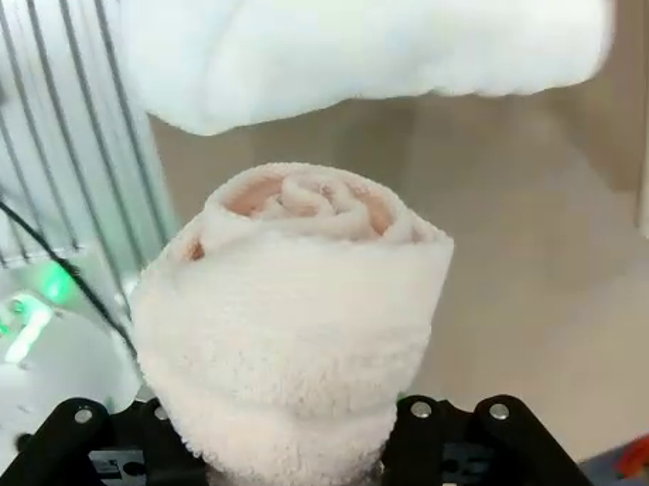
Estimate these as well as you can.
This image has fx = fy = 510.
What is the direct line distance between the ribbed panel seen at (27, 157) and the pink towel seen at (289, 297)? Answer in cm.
About 41.6 cm

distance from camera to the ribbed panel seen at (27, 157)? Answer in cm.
About 40.2 cm

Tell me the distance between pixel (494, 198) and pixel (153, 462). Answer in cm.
About 27.0 cm

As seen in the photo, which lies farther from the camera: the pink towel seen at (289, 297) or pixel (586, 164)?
Pixel (586, 164)

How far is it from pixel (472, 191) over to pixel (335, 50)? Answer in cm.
About 15.5 cm

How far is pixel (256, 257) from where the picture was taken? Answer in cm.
About 8.7 cm

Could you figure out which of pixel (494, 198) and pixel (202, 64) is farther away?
Pixel (494, 198)

